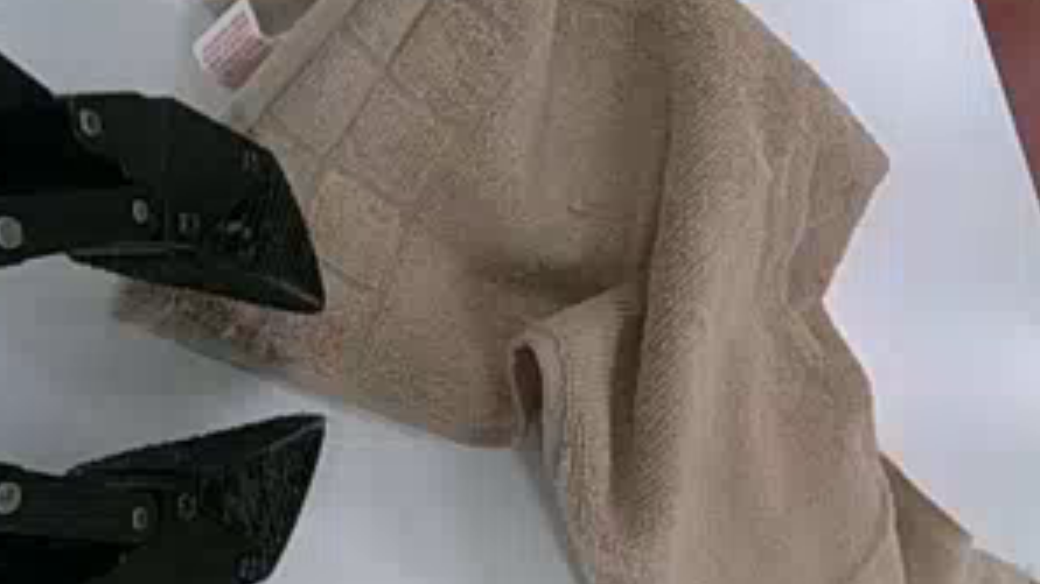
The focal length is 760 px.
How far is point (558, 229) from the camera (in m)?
0.26
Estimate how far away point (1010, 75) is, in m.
2.39
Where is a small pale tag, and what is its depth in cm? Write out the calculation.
Pixel: (232, 43)
Opposite edges: (207, 74), (256, 24)
Size in pixels = sqrt((256 - 207)^2 + (74 - 24)^2) = 70 px
Actual size ≈ 1.9 cm
Depth = focal length * actual size / size in pixels = 760 * 1.9 / 70 = 20.6 cm
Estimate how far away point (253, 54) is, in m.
0.20
